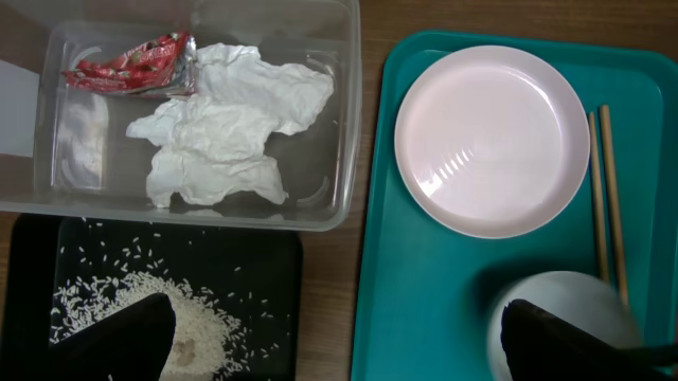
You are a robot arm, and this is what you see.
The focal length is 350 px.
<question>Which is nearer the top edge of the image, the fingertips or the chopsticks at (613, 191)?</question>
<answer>the chopsticks at (613, 191)</answer>
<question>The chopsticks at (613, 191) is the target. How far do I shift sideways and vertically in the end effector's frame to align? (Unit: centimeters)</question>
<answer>right by 27.6 and down by 7.9</answer>
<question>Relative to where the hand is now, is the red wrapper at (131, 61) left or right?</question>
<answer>left</answer>
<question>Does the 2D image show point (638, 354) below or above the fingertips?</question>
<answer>below</answer>
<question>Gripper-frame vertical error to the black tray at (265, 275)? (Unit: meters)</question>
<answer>down by 0.156</answer>
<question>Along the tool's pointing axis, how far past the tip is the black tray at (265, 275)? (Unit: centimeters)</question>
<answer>20.3</answer>
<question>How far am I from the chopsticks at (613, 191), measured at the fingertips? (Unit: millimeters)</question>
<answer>374</answer>
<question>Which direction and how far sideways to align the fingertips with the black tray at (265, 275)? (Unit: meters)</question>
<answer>left by 0.075</answer>
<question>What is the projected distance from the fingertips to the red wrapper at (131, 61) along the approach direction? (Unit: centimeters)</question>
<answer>27.0</answer>
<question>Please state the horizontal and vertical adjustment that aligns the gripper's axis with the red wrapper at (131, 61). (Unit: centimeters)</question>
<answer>left by 19.5 and up by 4.1</answer>
